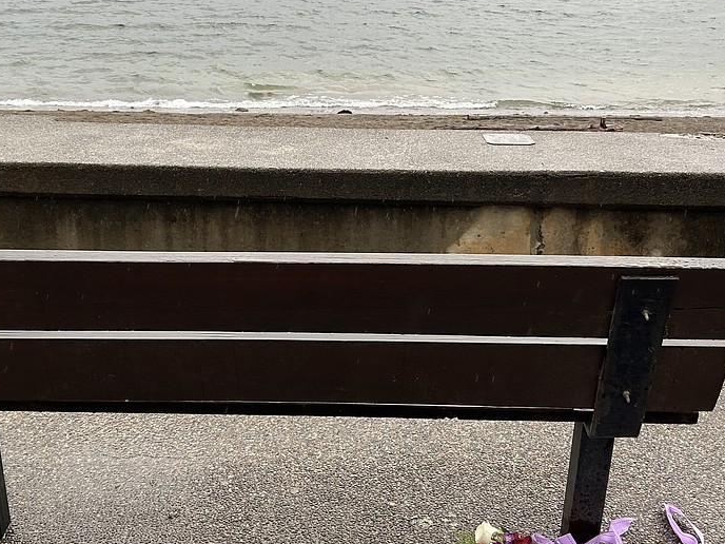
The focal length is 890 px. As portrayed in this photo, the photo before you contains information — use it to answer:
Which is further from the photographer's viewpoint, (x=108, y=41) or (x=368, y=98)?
(x=108, y=41)

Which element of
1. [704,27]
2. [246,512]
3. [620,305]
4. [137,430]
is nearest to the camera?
[620,305]

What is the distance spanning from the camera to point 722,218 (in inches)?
174

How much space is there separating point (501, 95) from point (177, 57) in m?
8.79

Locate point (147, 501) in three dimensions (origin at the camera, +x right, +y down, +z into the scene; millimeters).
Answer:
(-701, 744, 2900)

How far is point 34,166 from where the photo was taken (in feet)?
13.7

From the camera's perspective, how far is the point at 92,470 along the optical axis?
10.1 feet

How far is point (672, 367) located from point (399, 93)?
16.8 m

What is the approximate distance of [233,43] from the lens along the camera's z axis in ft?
82.4

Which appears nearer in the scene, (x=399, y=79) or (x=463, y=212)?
(x=463, y=212)

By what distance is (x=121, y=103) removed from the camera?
54.2ft

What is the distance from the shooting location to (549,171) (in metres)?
4.23

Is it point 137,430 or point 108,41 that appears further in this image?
point 108,41

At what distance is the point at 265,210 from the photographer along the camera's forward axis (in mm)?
4331

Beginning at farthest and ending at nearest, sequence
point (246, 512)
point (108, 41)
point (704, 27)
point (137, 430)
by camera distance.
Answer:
point (704, 27)
point (108, 41)
point (137, 430)
point (246, 512)

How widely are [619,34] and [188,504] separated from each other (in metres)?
29.5

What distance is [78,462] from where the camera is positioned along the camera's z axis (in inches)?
123

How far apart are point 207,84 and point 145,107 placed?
3.32 metres

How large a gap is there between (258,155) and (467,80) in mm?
16514

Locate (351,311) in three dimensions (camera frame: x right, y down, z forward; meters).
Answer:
(-0.03, 0.09, 2.07)

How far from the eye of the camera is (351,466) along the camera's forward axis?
3.15m

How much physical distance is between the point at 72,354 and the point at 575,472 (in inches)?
54.6

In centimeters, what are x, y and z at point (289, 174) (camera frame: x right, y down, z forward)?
(-35, -46, 418)
